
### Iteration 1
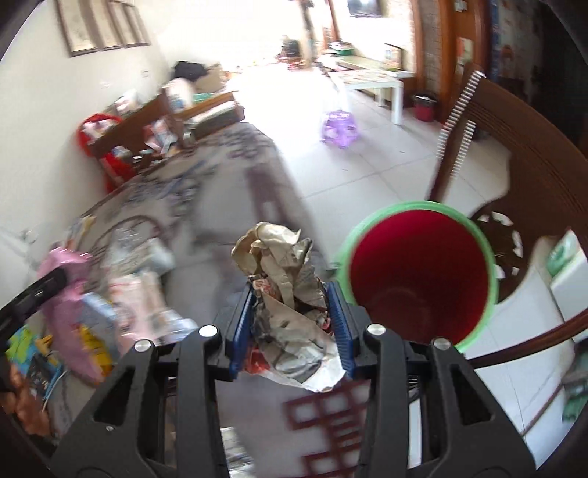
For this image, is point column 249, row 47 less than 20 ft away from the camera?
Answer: Yes.

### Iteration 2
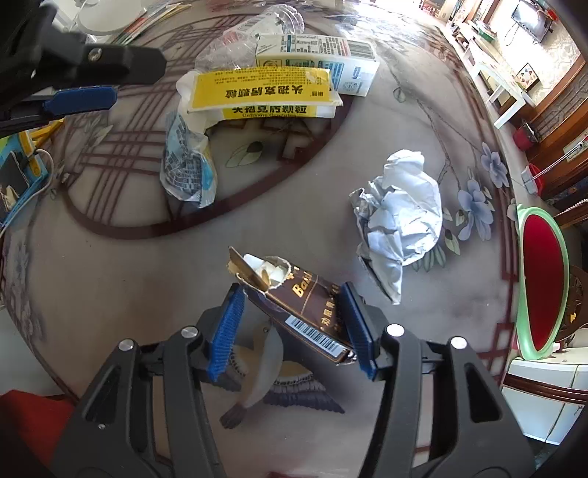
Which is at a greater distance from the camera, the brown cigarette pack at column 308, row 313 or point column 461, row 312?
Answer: Point column 461, row 312.
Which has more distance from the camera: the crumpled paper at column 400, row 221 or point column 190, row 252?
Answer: Point column 190, row 252.
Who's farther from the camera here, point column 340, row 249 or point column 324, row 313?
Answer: Point column 340, row 249.
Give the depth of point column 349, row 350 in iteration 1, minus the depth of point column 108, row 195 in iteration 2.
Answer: -0.3 ft.
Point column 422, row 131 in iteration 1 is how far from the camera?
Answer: Roughly 5.4 ft.
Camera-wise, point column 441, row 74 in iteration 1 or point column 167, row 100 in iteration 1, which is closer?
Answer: Point column 167, row 100 in iteration 1.
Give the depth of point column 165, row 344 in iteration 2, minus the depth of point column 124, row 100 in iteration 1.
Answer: -3.4 ft.
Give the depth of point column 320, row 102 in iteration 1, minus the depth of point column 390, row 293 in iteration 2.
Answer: 7.5 ft.
